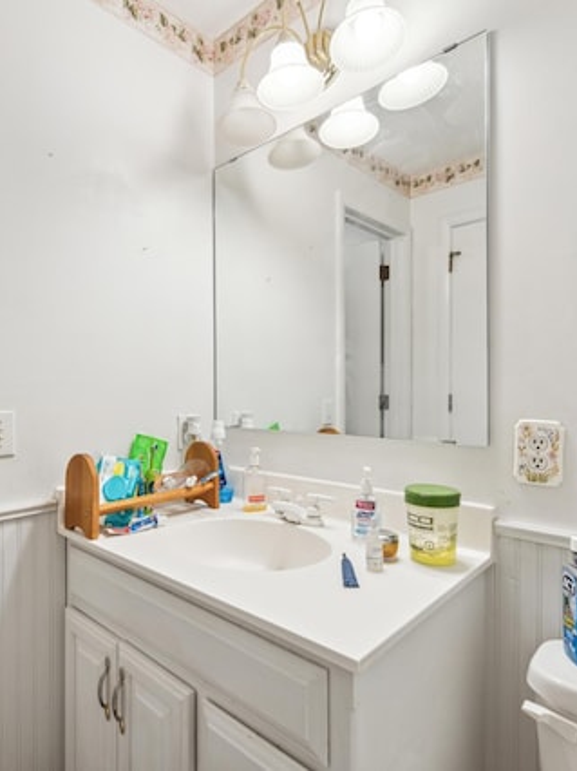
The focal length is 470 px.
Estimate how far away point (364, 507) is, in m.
1.05
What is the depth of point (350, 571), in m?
0.84
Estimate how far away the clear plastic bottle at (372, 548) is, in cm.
89.4
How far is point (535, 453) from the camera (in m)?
0.92
